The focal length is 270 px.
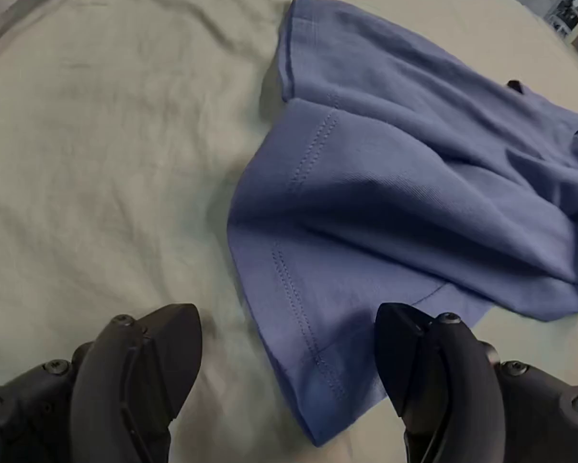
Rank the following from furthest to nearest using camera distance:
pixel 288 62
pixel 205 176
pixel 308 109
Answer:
pixel 288 62
pixel 205 176
pixel 308 109

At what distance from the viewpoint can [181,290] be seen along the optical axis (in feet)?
0.345

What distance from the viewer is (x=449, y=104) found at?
16.6 centimetres

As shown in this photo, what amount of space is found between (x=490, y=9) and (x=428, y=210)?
0.560 metres

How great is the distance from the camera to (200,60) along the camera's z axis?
13.8 cm

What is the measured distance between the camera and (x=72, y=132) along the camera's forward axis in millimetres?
113

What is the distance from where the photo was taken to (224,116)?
5.12 inches

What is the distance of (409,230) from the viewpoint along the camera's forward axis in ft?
0.411

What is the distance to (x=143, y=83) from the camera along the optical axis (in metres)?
0.127

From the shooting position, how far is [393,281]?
0.422 ft

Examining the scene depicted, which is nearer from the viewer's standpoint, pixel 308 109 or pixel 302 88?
pixel 308 109

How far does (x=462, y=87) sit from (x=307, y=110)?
0.571ft

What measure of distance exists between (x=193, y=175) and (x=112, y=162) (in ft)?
0.145

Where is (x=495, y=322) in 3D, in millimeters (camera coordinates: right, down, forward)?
(125, 62, 132)

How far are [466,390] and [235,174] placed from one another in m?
0.119

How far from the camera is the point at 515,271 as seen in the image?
0.133 m

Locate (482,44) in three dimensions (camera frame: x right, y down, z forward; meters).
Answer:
(0.246, -0.220, 0.223)

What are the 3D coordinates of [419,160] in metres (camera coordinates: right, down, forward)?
(0.054, -0.028, 0.101)

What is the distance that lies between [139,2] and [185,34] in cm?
7.8

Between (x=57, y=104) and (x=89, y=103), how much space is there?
0.090ft

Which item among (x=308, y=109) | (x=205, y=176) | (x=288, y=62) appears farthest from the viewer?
(x=288, y=62)

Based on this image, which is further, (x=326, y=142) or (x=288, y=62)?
(x=288, y=62)
